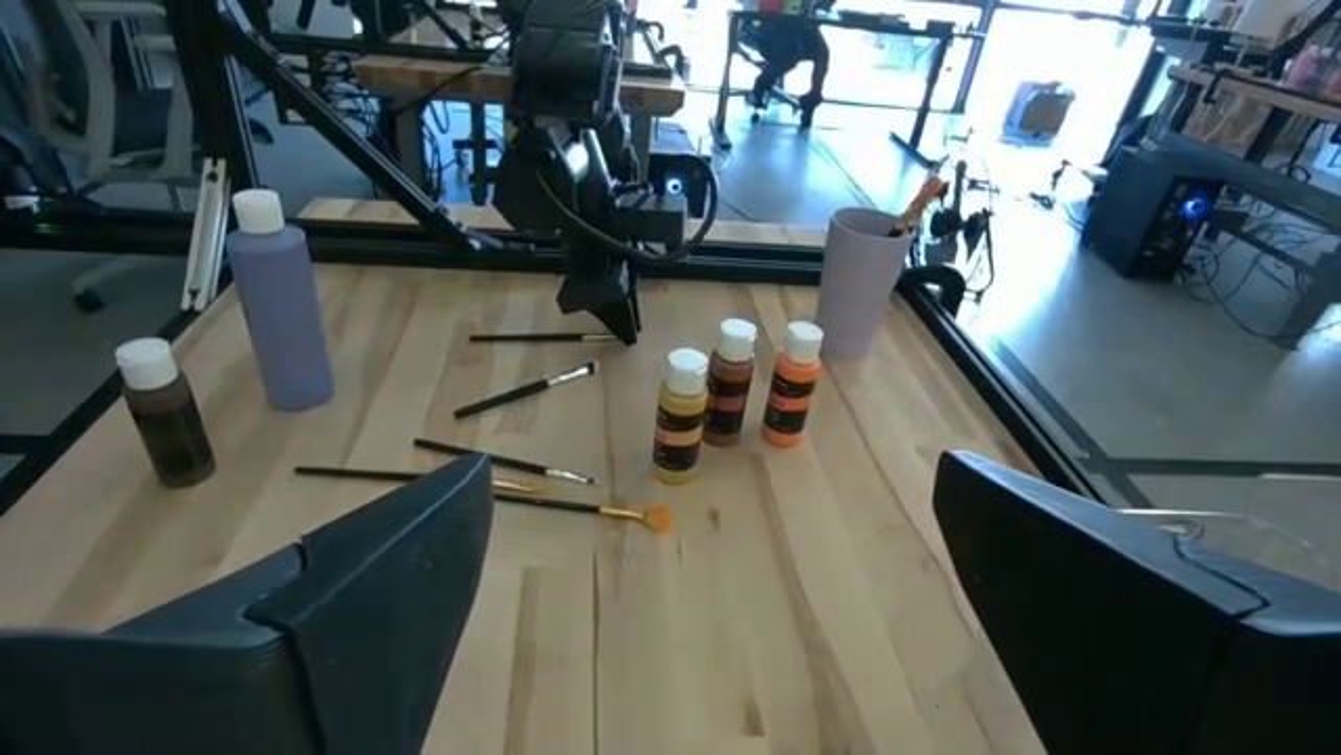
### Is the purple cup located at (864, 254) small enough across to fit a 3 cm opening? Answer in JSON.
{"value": false}

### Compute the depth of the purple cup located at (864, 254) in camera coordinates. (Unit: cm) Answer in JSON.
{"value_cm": 60.6}

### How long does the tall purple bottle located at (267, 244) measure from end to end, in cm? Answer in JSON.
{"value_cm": 16.5}

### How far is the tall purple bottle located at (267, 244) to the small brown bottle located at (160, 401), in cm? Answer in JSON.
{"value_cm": 12.0}

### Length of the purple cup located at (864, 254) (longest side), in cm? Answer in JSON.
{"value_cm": 14.5}

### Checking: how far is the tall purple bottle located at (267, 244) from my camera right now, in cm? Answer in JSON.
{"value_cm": 45.4}

